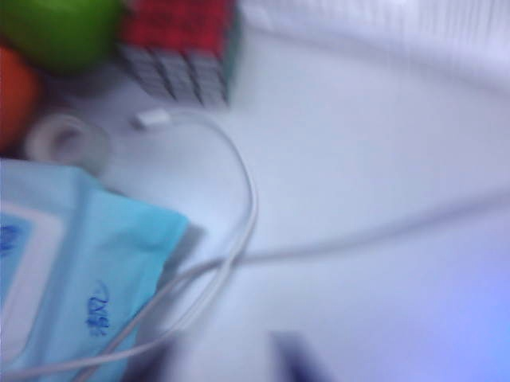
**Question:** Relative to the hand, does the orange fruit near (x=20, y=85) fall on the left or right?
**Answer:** left

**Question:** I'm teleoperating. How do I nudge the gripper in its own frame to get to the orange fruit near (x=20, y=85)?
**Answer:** 134mm left, 31mm up and 151mm forward

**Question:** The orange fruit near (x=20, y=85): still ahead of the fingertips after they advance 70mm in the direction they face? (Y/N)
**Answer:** Y

